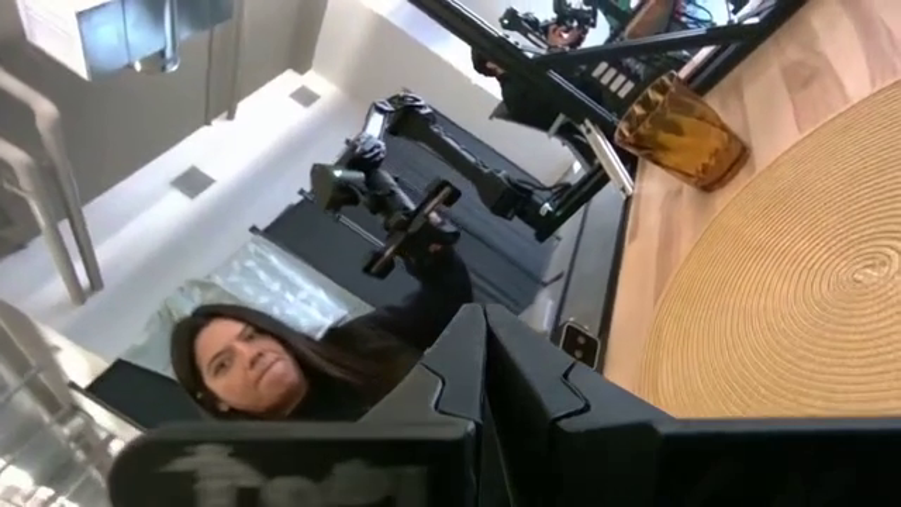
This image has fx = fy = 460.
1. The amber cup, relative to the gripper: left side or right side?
I'm going with right.
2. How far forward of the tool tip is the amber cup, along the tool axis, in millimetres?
I'd say 383 millimetres.
